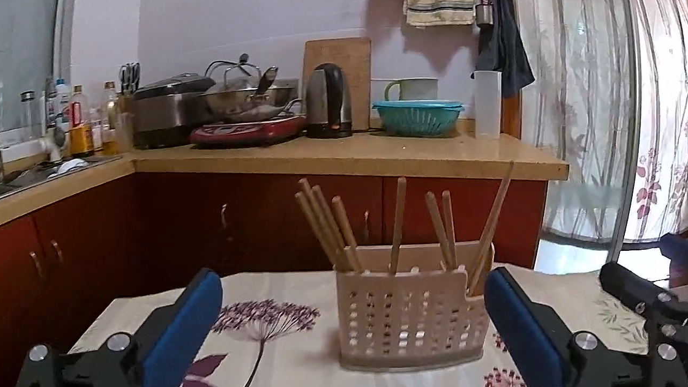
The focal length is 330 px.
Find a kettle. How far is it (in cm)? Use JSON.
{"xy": [326, 95], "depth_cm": 94.8}
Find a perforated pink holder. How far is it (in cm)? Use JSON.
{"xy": [409, 320], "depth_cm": 33.0}
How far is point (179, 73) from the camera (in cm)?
131.6
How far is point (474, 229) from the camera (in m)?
0.69
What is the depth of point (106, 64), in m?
1.15
